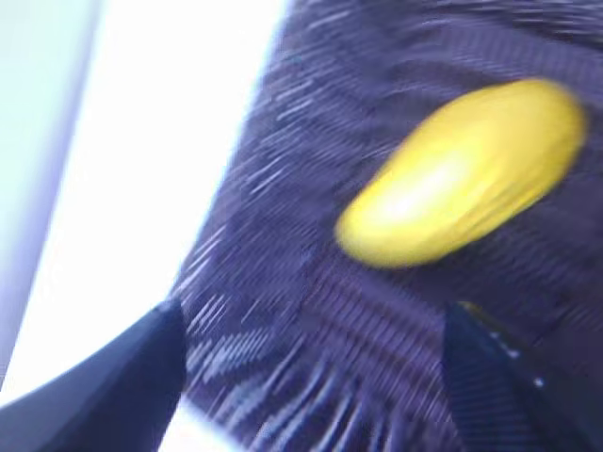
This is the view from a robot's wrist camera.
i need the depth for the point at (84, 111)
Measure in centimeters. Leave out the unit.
36.2
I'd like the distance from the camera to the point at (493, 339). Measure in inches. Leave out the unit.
3.8
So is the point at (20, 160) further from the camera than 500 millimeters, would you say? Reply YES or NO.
NO
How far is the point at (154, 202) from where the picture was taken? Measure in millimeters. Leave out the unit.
339
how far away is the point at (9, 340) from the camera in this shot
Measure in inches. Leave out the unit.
14.7
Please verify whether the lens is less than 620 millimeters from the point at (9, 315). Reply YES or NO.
YES
